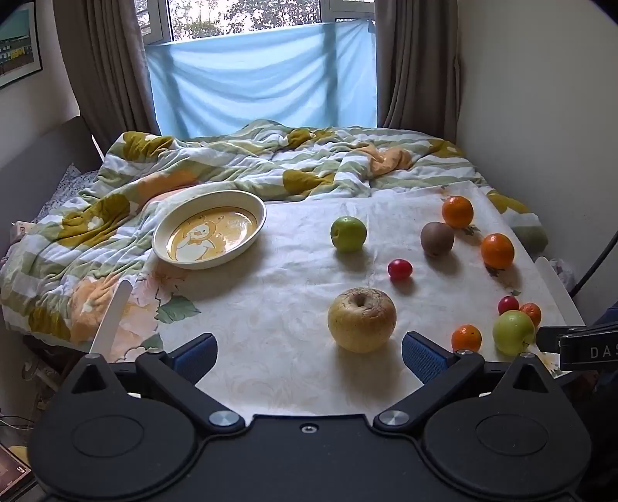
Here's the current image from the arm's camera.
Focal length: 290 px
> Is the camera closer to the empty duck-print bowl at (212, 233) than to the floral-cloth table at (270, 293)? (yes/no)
no
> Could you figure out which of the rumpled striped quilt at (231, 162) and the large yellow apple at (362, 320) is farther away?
rumpled striped quilt
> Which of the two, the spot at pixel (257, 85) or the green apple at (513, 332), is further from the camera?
spot at pixel (257, 85)
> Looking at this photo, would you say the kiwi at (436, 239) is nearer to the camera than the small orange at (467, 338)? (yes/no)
no
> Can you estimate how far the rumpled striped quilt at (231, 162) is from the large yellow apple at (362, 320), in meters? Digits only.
0.927
